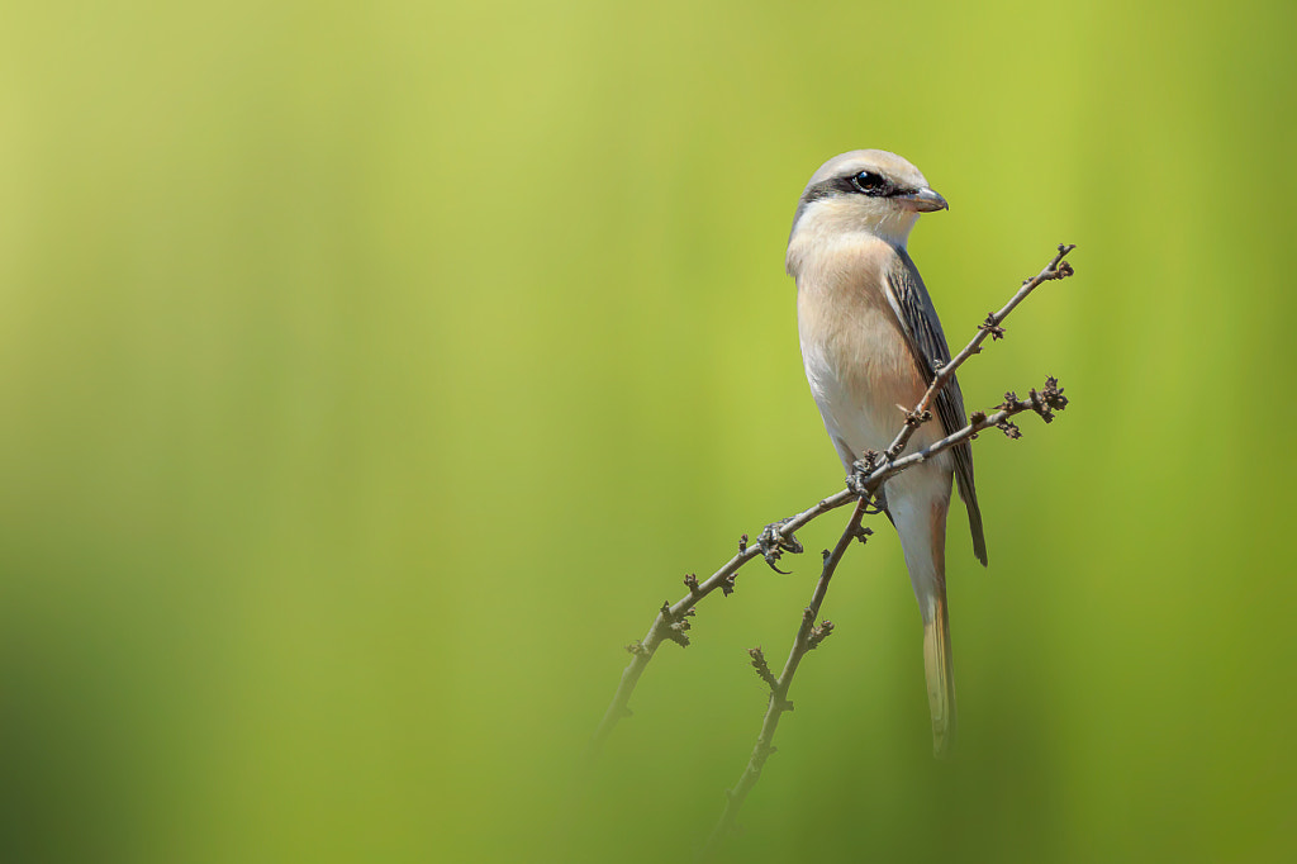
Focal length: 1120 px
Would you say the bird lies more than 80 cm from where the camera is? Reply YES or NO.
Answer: NO
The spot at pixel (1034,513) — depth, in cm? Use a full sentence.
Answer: The range from the camera to the spot at pixel (1034,513) is 30.9 cm.
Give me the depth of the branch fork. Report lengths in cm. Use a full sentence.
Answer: The camera sees the branch fork at a depth of 30.1 cm.
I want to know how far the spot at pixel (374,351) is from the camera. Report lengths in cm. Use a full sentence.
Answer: Judging by eye, the spot at pixel (374,351) is 32.5 cm from the camera.
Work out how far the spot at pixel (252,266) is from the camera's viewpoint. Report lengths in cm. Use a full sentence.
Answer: Along the camera's viewing axis, the spot at pixel (252,266) is 32.6 cm out.
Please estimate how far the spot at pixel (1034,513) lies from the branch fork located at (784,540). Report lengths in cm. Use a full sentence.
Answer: The 3D distance between the spot at pixel (1034,513) and the branch fork located at (784,540) comes to 7.1 cm.
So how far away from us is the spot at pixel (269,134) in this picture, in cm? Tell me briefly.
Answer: The spot at pixel (269,134) sits 33.0 cm from the camera.
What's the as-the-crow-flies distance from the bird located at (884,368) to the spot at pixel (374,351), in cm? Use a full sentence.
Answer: Measured in 3D, the distance from the bird located at (884,368) to the spot at pixel (374,351) is 15.0 cm.
